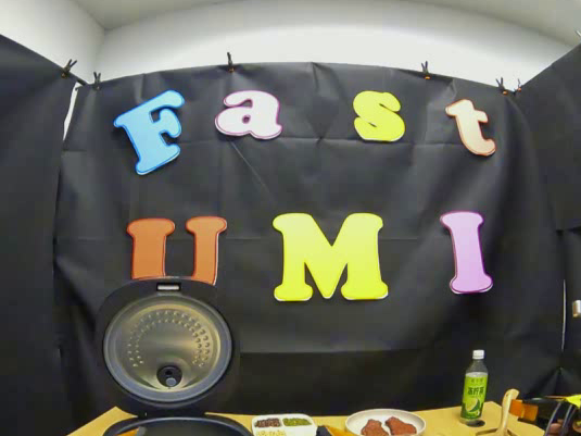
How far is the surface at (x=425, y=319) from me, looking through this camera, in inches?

The camera is 37.2 inches from the surface at (x=425, y=319).

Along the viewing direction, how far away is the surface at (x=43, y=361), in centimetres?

76.0 centimetres.

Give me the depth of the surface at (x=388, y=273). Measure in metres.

About 1.002 metres.

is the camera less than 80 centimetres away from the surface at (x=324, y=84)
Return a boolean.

False

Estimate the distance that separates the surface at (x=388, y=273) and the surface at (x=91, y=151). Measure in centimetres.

Around 107.4 centimetres.

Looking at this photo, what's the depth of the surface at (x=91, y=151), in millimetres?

Approximately 1049 millimetres.

